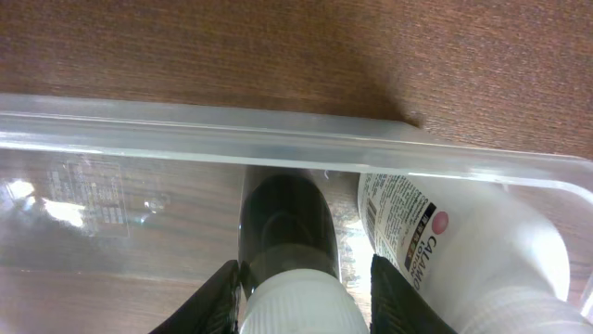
Q: What's the camera depth reading for pixel (529,138)?
A: 16.2cm.
Q: please estimate depth for pixel (50,215)
A: 18.3cm.
Q: Let me know the depth of pixel (562,222).
A: 17.8cm.
Q: How far is pixel (154,243) from me, looking through this camera?
A: 18.8cm.
Q: Check which of pixel (252,107) and pixel (551,297) is farther from the camera.
A: Pixel (252,107).
Q: What's the distance to pixel (382,34) from the camera position?
A: 14.7cm.
Q: Next, the distance between pixel (252,107) and pixel (382,34).
A: 7.4cm.
